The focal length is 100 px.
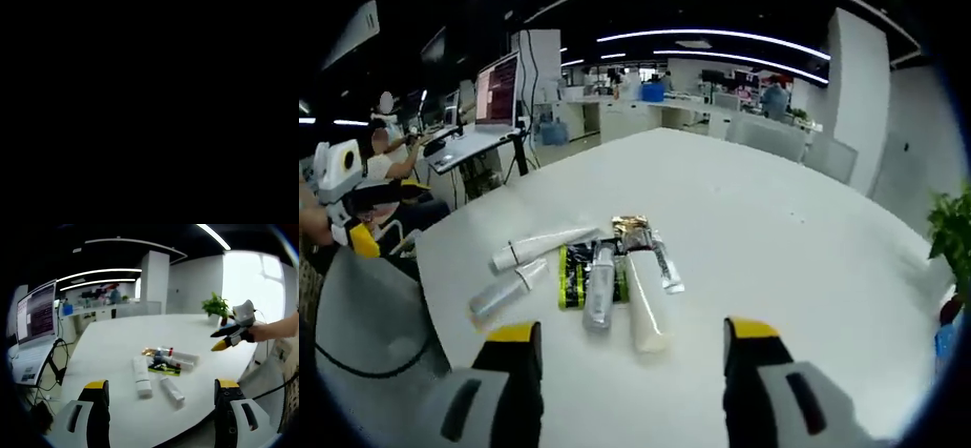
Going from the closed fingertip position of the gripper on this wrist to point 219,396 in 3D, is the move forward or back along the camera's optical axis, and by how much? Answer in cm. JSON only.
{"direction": "back", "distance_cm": 5.4}

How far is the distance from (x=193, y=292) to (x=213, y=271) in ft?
3.136

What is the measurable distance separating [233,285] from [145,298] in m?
2.434

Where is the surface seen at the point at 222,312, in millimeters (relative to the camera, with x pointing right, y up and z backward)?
(705, 300, -915)

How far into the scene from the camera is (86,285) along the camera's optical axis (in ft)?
12.581

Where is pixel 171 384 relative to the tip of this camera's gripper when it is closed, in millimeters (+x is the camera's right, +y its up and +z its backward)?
(36, -76, -134)

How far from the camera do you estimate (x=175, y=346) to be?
1.712 feet

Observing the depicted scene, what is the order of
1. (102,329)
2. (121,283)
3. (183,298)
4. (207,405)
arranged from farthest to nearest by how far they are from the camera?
(121,283) → (183,298) → (102,329) → (207,405)

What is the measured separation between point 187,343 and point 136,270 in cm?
483.2

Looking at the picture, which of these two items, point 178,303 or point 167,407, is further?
point 178,303

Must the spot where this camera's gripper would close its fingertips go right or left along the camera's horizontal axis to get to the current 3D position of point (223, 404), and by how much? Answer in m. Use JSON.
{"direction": "right", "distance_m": 0.057}

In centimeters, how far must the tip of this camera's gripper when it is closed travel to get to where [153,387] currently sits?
18.0

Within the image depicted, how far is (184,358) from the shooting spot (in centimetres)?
38.5

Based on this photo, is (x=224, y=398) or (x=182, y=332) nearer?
(x=224, y=398)

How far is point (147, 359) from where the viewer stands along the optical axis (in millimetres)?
402

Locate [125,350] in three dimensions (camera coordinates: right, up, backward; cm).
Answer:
(-16.3, -5.7, -45.8)

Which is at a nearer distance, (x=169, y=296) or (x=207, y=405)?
(x=207, y=405)

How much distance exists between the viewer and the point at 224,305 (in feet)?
2.971

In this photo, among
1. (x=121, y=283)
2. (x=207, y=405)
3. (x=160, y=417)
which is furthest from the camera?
(x=121, y=283)

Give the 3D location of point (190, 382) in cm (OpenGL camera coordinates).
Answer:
(10.4, -14.5, -29.2)

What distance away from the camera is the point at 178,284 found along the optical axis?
120.69 inches

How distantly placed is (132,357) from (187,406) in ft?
0.968

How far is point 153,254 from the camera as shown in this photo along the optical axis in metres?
2.088

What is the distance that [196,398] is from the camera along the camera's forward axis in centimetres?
23.4

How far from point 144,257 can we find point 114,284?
10.708 ft

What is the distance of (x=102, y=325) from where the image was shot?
809 millimetres

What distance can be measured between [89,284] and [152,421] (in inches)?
249.12
